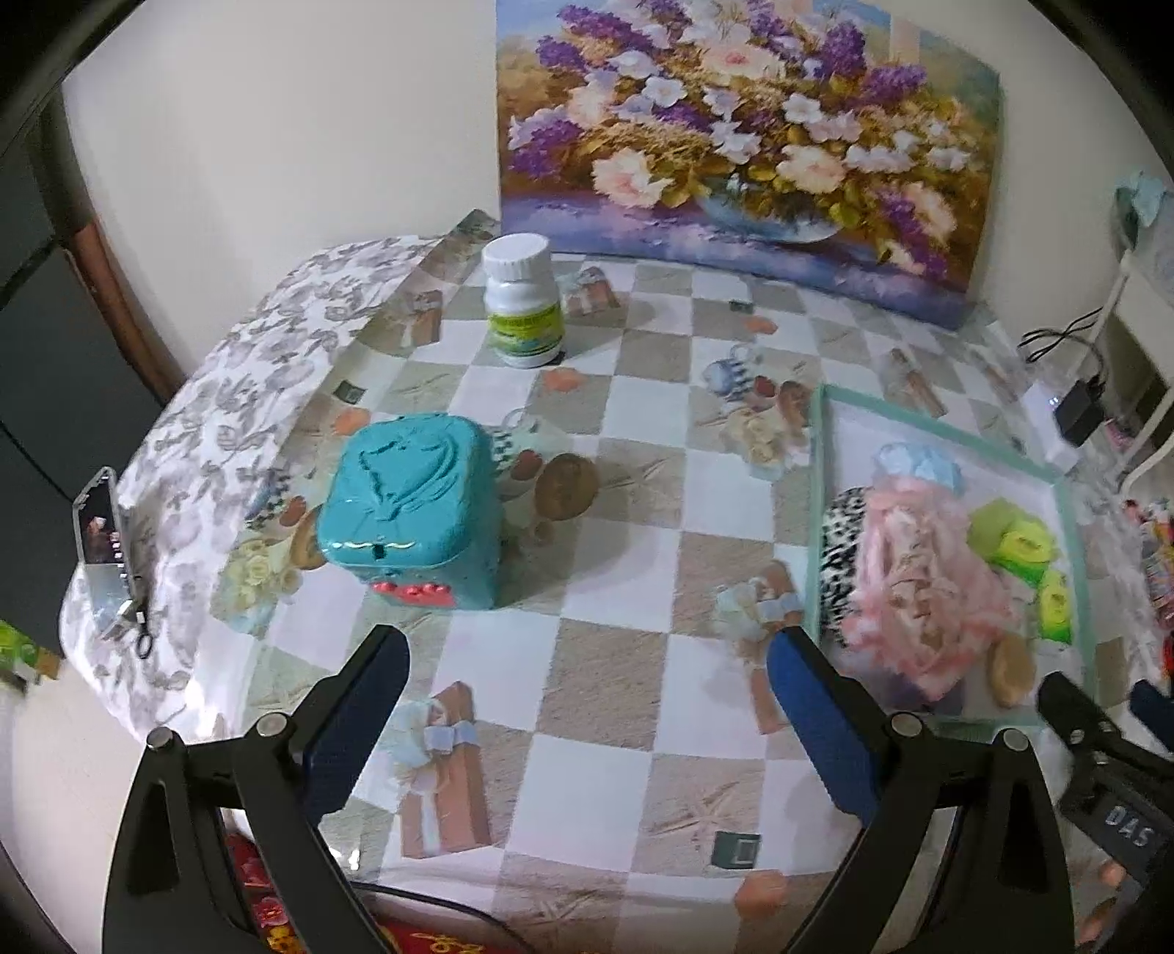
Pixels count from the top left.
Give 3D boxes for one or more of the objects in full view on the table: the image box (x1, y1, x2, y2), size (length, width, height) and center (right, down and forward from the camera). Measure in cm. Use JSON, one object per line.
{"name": "turquoise box", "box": [317, 414, 502, 609], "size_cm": [8.1, 7.8, 8.9], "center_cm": [-8.3, 2.7, 22.8]}

